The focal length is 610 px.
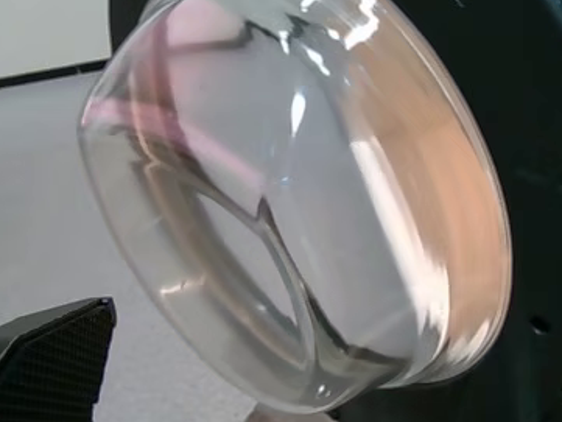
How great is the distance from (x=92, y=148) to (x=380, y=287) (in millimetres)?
207

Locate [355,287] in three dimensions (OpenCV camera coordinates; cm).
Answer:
(3.6, 3.7, 29.2)

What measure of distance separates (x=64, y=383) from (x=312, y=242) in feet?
0.69

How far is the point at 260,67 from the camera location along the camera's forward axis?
295 mm

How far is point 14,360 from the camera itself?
0.08 m

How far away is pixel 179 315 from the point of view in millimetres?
414

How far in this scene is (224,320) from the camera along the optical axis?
1.303ft

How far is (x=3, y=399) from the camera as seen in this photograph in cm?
7.4

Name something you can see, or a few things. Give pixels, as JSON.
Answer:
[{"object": "glass door", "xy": [295, 198]}]

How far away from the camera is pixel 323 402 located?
31.7cm

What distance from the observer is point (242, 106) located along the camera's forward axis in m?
0.30

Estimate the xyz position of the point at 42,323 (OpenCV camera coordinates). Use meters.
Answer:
(-0.033, 0.016, 0.087)

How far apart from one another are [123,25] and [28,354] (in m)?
0.39

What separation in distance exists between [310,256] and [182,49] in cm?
12.9

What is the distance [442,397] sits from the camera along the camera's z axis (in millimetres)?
350
